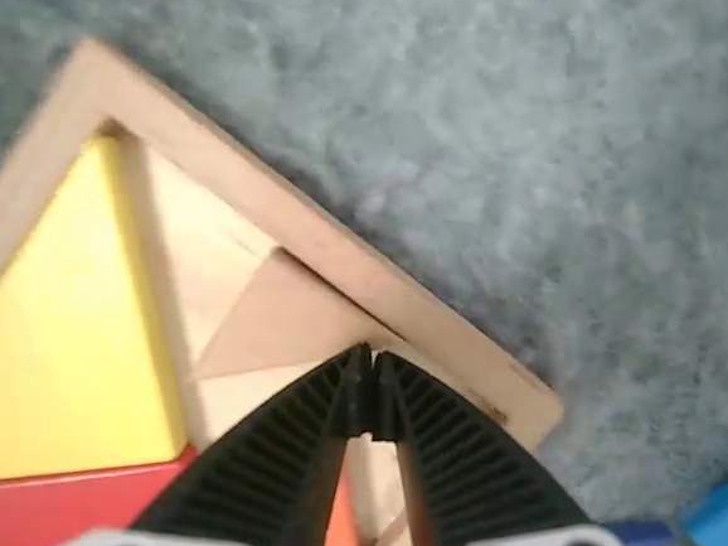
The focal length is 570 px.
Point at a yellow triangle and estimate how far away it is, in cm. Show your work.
Pixel: (76, 327)
Opposite edges: (65, 177), (95, 470)
Size in the image = sqrt((95 - 65)**2 + (470 - 177)**2) = 295 px
Actual size ~ 6.4 cm
Depth = focal length * actual size / size in the image = 570 * 6.4 / 295 = 12.4 cm
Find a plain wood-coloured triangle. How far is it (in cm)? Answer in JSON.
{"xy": [271, 319], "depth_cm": 12.5}
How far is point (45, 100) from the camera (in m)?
0.113
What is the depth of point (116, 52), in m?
0.109
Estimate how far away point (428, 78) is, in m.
0.116
